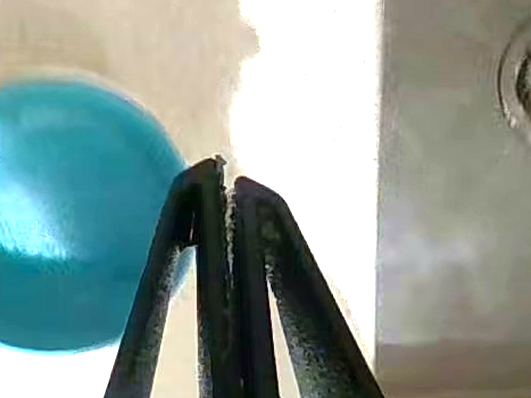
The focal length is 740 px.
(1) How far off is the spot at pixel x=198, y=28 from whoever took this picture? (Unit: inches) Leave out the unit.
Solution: 14.8
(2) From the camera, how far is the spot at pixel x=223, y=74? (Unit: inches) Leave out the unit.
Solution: 14.9
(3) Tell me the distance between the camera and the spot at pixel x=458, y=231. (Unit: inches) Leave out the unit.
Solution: 25.1
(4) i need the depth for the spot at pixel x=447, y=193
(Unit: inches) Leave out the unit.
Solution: 25.1
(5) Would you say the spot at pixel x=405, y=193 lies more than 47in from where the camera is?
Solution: no
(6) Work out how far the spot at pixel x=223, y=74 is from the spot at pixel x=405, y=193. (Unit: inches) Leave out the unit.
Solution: 11.3
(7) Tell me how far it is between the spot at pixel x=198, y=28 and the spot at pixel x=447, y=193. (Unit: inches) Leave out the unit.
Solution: 12.9
